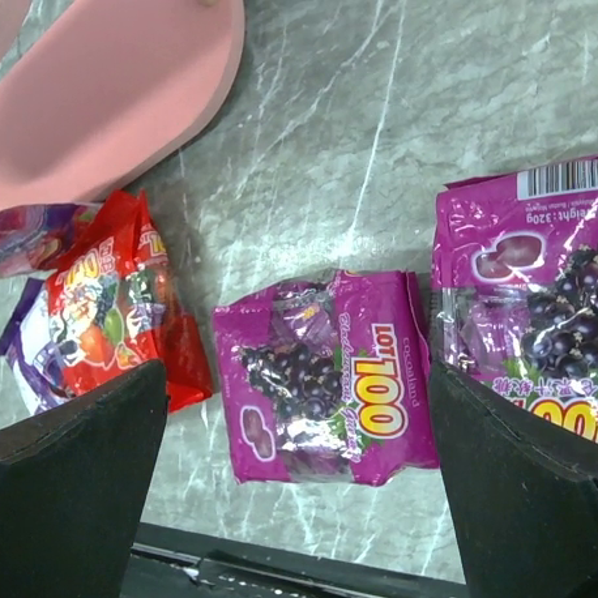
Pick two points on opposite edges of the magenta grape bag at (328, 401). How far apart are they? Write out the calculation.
Real size ~ 13.4 cm
Opposite edges: (313, 280), (338, 481)
Size in pixels = sqrt((338 - 313)**2 + (481 - 280)**2) = 203 px
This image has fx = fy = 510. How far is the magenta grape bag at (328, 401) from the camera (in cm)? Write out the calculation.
Distance = focal length * real size / size in pixels = 510 * 13.4 / 203 = 33.7 cm
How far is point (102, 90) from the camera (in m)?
0.47
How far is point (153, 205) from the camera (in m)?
0.48
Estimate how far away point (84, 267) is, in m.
0.46
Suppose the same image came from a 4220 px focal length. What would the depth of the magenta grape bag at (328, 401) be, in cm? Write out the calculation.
Distance = focal length * real size / size in pixels = 4220 * 13.4 / 203 = 278.6 cm
